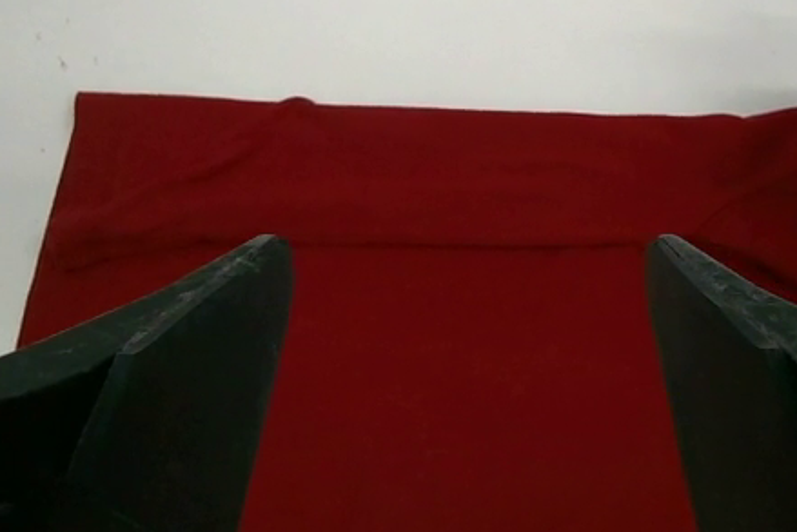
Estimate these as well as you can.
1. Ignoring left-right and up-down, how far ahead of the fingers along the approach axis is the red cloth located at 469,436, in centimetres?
5.4
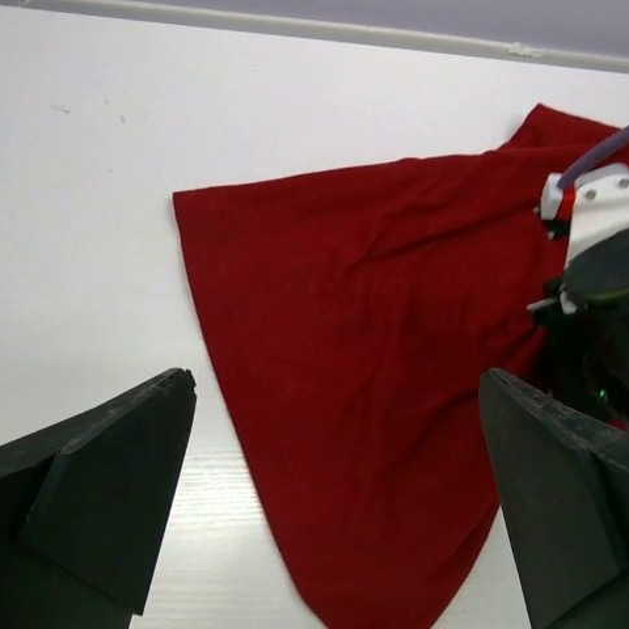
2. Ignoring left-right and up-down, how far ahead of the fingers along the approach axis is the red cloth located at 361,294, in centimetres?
20.2
